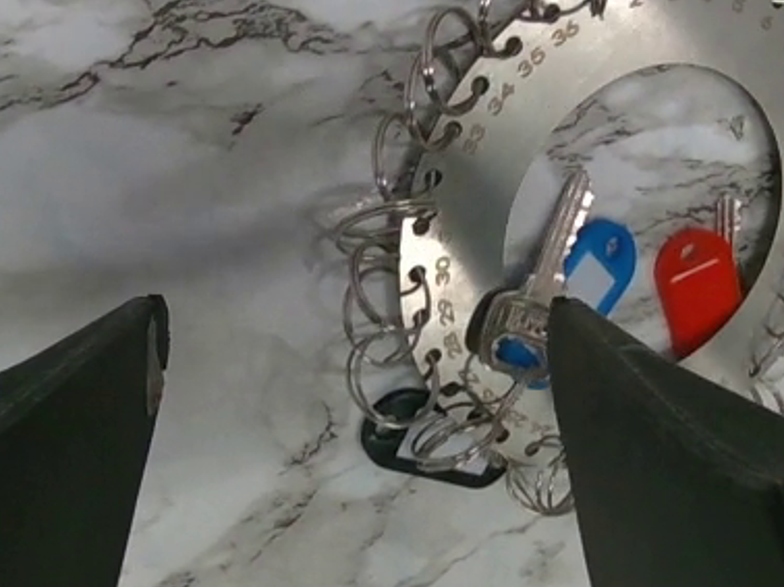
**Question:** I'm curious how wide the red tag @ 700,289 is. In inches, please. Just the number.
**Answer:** 0.9

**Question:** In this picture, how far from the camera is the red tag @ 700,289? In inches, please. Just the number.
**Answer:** 8.9

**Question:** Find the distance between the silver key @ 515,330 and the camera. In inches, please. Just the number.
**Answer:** 8.0

